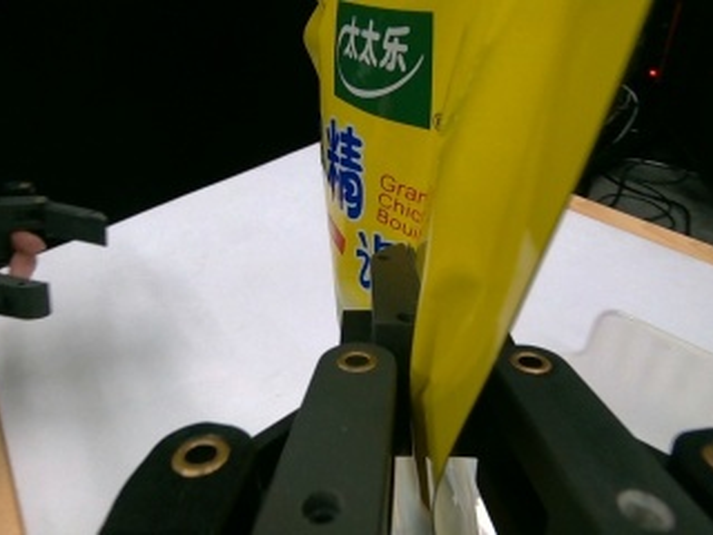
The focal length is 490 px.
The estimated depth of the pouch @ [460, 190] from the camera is 5.9 cm.
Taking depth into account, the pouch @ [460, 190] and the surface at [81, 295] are 48.5 cm apart.
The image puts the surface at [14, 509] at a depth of 29.9 cm.
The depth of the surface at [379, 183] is 13.3 cm.
